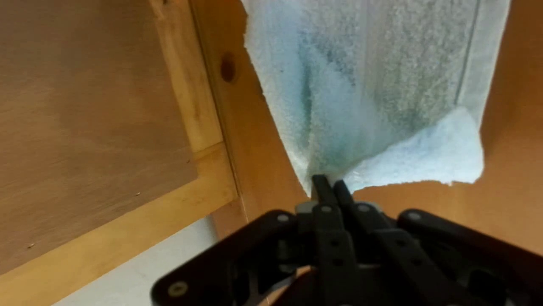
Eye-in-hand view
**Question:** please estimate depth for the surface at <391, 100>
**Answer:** 18.0 cm

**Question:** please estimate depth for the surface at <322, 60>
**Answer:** 18.9 cm

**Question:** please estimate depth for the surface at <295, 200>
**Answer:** 31.1 cm

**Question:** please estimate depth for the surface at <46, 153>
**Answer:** 23.9 cm

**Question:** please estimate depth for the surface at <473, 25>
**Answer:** 15.3 cm

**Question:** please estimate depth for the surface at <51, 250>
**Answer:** 25.4 cm

